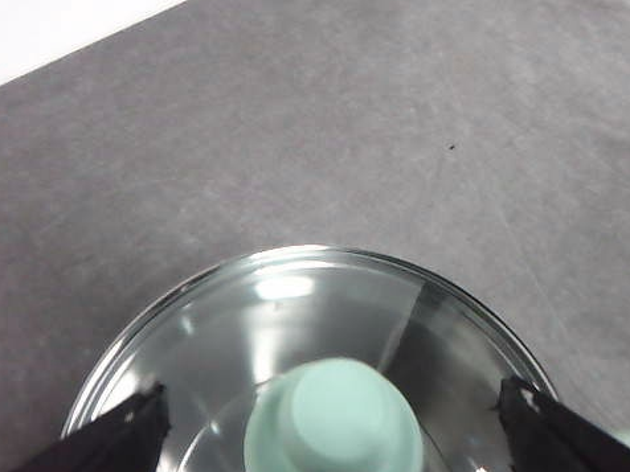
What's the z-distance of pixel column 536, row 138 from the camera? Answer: 48.5 cm
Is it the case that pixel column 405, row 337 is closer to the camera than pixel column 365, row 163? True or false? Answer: True
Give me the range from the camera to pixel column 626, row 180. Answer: 46.1 cm
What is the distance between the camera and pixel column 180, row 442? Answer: 18.8 cm
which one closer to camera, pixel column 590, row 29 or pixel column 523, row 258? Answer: Pixel column 523, row 258
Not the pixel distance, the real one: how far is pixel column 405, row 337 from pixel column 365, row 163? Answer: 25.7 cm
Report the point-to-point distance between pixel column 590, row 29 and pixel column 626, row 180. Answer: 20.1 cm
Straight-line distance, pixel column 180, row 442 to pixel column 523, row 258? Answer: 29.4 cm
